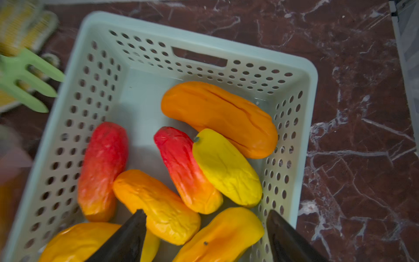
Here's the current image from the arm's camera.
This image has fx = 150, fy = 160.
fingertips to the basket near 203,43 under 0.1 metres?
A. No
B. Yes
A
